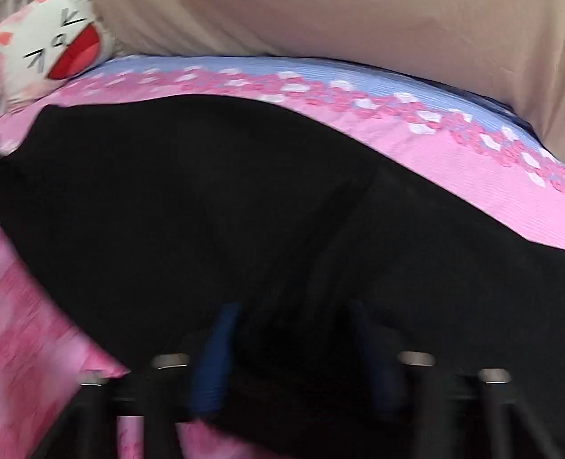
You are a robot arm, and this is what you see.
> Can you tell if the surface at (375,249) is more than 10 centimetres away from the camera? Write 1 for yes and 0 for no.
1
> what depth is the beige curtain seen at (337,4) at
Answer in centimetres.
32.1
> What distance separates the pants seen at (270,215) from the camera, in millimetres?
164
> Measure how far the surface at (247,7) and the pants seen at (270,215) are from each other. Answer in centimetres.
44.2
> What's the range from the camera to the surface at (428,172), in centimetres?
24.6
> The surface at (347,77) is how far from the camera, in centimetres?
41.0
